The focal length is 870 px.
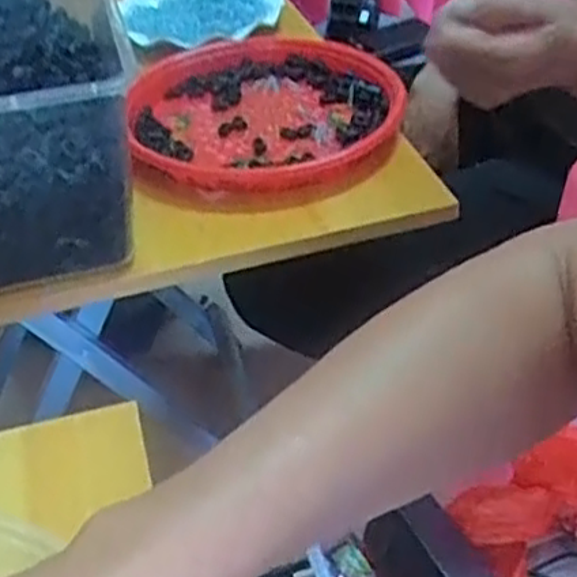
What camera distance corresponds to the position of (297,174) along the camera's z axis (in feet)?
2.13

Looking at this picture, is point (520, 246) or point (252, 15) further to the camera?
point (252, 15)

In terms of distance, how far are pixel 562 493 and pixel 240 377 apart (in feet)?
1.76

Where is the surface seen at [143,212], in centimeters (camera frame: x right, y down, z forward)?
(-11.1, -5.8, 66.7)

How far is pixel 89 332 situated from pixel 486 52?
0.46 meters

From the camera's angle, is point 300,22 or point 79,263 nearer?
point 79,263

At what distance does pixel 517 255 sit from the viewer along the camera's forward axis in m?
0.36

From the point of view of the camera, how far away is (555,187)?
2.556 feet

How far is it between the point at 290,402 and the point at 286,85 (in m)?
0.53

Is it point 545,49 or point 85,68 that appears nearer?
point 545,49

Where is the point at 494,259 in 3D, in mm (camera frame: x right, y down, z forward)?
(86, -12, 357)

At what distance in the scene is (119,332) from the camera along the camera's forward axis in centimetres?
115.0

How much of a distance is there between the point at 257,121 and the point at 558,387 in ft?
1.53

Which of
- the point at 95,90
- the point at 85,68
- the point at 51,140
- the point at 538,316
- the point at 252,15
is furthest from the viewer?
the point at 252,15

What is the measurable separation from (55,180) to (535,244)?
313 millimetres

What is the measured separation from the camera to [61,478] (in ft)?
1.42

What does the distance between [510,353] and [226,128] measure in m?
0.46

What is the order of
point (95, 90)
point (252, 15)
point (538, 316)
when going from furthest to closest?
point (252, 15) → point (95, 90) → point (538, 316)

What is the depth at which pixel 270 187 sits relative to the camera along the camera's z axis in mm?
658

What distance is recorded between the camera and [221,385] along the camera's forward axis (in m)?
1.16

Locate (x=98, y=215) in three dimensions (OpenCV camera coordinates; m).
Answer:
(-0.121, -0.047, 0.560)

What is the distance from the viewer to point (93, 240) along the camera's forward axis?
570mm

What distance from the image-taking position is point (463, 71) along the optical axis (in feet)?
1.79
